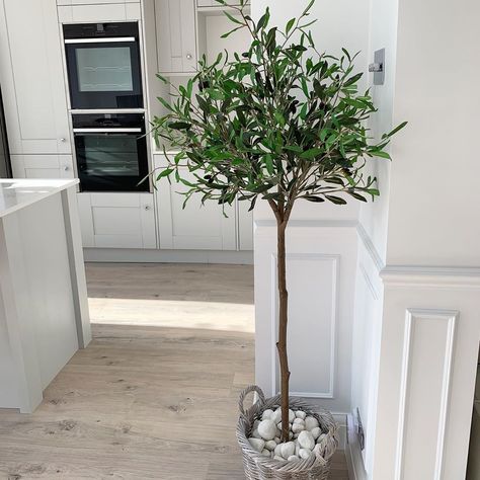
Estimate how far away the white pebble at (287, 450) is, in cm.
170.9
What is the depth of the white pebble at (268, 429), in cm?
177.7
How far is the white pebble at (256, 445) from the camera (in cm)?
173.0
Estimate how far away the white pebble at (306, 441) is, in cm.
172.3
